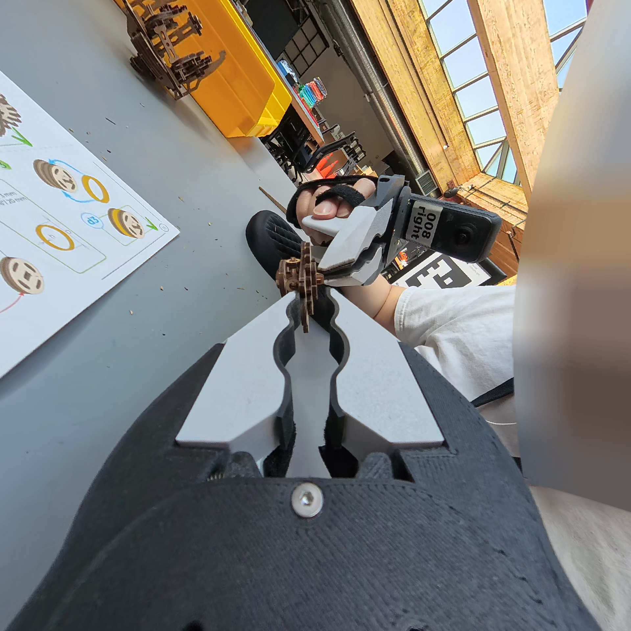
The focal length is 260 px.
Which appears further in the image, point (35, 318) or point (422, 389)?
point (35, 318)

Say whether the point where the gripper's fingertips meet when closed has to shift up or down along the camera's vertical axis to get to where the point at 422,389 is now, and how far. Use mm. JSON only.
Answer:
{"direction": "down", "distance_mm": 36}

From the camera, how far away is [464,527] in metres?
0.046

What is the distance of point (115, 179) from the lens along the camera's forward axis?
17.3 cm

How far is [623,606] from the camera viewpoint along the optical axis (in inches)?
6.55

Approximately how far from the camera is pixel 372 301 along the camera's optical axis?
45.5cm

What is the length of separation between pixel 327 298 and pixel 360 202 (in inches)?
5.05

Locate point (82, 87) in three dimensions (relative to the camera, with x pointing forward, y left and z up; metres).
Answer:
(0.194, 0.171, 0.167)

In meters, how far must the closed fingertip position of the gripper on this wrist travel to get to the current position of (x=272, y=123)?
0.498

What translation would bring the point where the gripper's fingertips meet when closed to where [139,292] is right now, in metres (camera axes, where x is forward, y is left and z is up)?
(-0.006, 0.096, -0.002)

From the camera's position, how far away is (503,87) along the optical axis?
3.288 metres

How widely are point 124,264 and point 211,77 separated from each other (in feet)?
1.180

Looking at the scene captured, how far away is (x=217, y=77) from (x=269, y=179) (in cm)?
15.5

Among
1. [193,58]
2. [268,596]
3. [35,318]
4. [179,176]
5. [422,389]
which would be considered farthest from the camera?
[193,58]

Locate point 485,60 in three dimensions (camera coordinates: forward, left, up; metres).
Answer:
(3.283, -2.113, 3.165)

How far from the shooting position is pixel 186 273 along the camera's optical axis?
0.601 ft

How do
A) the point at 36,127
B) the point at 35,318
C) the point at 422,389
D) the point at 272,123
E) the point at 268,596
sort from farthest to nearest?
the point at 272,123, the point at 36,127, the point at 35,318, the point at 422,389, the point at 268,596

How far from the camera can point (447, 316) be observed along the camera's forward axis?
39.2 cm

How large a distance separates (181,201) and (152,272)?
0.093 metres

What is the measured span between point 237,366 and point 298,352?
0.168 metres

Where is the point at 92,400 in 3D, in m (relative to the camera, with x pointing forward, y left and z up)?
(0.104, 0.088, -0.033)

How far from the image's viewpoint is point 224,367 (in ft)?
0.279

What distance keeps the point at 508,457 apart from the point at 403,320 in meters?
0.388

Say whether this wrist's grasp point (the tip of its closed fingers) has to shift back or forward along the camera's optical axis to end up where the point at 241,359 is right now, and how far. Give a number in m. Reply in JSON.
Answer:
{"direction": "back", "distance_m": 0.064}

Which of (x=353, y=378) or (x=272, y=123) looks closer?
(x=353, y=378)

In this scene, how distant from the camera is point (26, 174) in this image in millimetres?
127

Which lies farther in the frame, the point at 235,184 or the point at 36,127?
the point at 235,184
